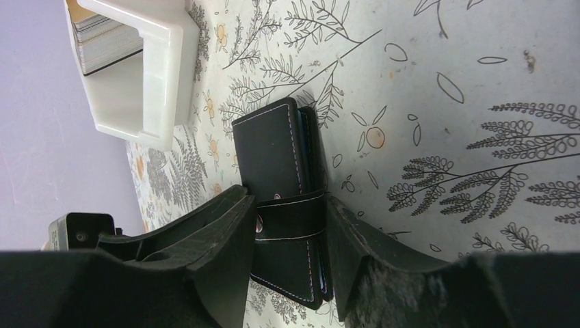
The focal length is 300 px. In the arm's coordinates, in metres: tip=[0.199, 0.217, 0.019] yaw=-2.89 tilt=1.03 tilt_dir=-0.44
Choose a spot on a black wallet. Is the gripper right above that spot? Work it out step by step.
Black wallet: at (276, 139)
Spot straight below the gripper: (291, 203)
Error right in the picture ~ -0.017 m
Error up in the picture ~ 0.029 m
Picture right, in the arm's axes = (cos(yaw), sin(yaw)) = (cos(-2.89), sin(-2.89)) = (-0.969, -0.249)
Picture up, in the arm's axes = (-sin(yaw), cos(yaw)) = (0.249, -0.969)
Move = error right * picture right + error up * picture up = -0.017 * (-0.969, -0.249) + 0.029 * (0.249, -0.969) = (0.024, -0.024) m
New position = tip + move = (0.199, 0.217) + (0.024, -0.024) = (0.223, 0.193) m
Distance to move = sqrt(0.024**2 + (-0.024)**2) = 0.034 m
Lined up (within 0.02 m)? 0.034 >= 0.02, so no
